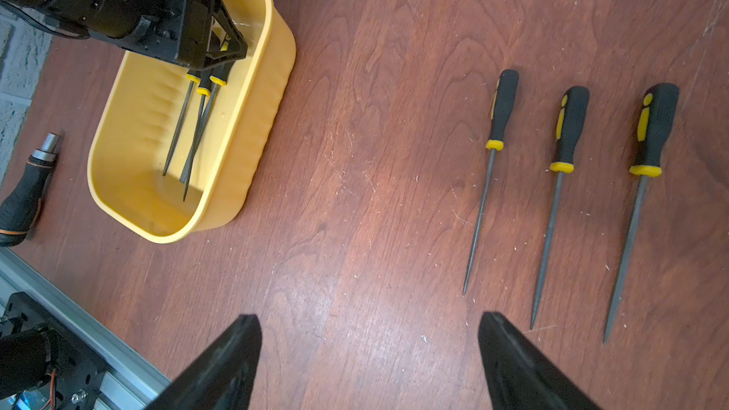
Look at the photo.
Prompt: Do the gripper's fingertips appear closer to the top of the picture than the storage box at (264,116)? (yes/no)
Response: No.

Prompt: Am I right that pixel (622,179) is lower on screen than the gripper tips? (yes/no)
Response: No.

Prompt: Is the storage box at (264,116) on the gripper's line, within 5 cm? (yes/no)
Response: no

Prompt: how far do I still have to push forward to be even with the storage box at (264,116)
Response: About 20.4 cm.

